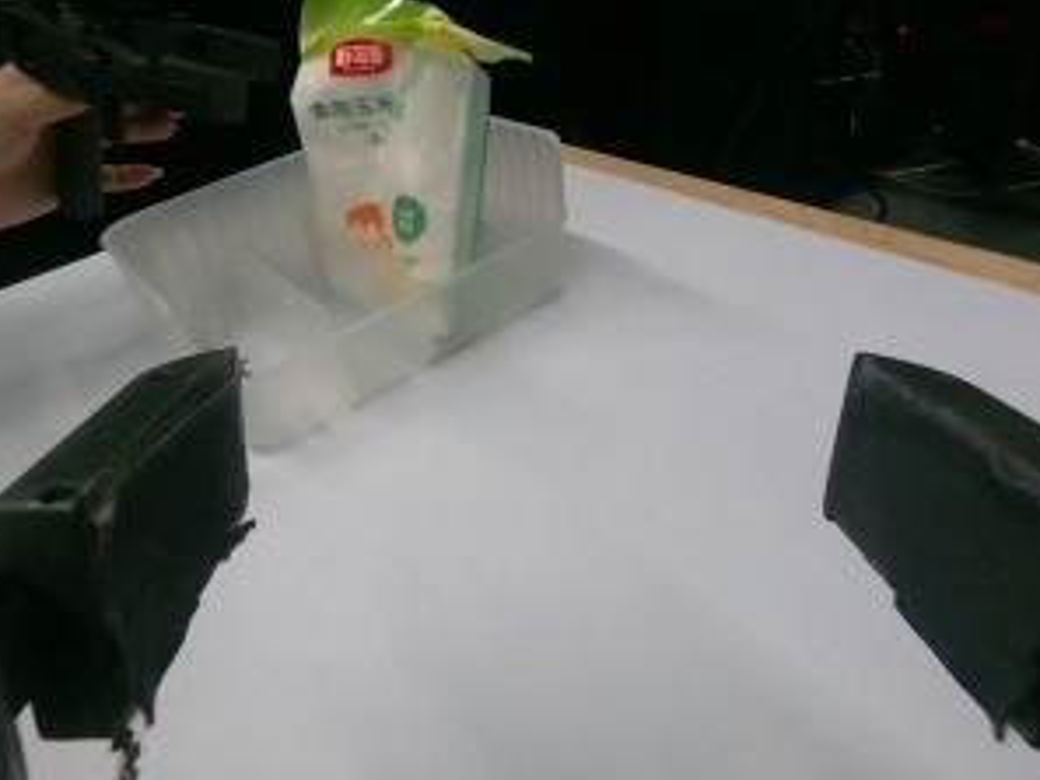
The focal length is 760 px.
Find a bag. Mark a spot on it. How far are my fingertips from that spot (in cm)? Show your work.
Where the fingertips would meet: at (521, 403), depth ≈ 11.2 cm
Bag: at (397, 166), depth ≈ 39.9 cm
Ahead = object depth - fingertip depth = 39.9 - 11.2 = 28.7 cm
Right of the fingertips ≈ -4.2 cm
Down from the fingertips ≈ -10.8 cm
Straight-line distance = sqrt(ahead^2 + right^2 + down^2) = sqrt(28.7^2 + (-4.2)^2 + (-10.8)^2) = 31.0 cm
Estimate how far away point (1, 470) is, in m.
0.400
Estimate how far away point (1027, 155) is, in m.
1.738
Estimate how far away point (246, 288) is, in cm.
46.2
